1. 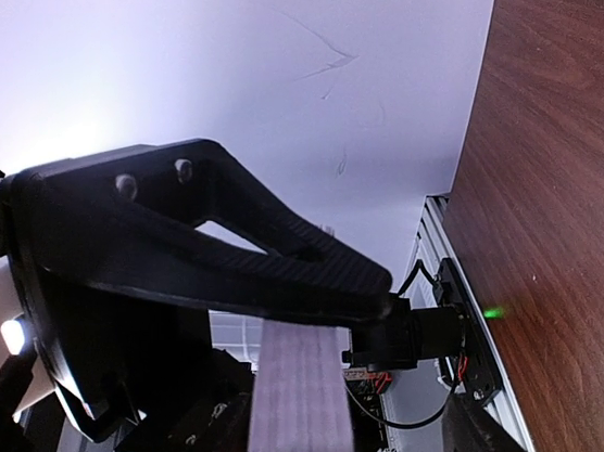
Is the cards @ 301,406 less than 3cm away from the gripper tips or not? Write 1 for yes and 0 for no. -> 0
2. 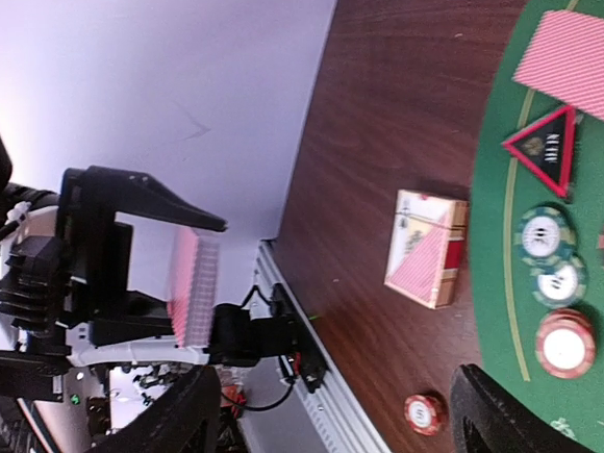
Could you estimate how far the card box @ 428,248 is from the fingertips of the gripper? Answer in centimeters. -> 20.6cm
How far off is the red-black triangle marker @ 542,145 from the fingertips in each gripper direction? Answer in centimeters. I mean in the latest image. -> right 13.8cm, up 4.0cm and forward 13.6cm
